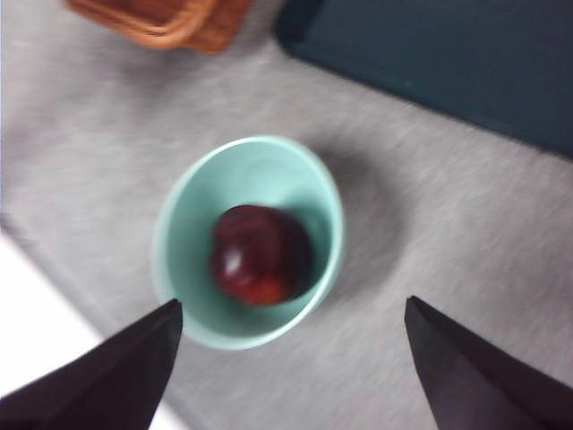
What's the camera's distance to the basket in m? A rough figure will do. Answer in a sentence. Measured from the camera, the basket is 0.30 metres away.
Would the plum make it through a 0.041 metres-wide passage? no
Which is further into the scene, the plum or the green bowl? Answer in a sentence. In terms of distance to the camera, between the plum and the green bowl the larger belongs to the green bowl.
